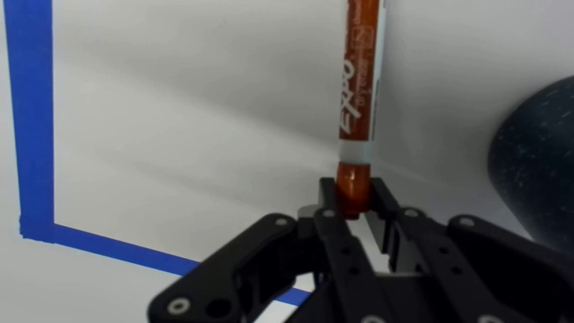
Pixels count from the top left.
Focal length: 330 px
Q1. I'd like to know how much farther the spot at pixel (139, 172) is than the marker at (358, 89) from where the camera is.
A1. 68 mm, approximately.

Q2. Camera-to-spot at pixel (309, 65) range?
A2. Estimated at 176 mm.

Q3. In this image, is the spot at pixel (190, 88) over 500 mm away from the camera?
A3. Nope.

Q4. Estimate the distance between the camera and the spot at pixel (363, 284).
A4. Somewhere near 82 mm.

Q5. which one closer to camera, the spot at pixel (440, 277) or the spot at pixel (506, 97)?
A5. Looks like the spot at pixel (440, 277).

Q6. How far off is the spot at pixel (139, 172) from the marker at (358, 89)?
A6. Roughly 154 mm.

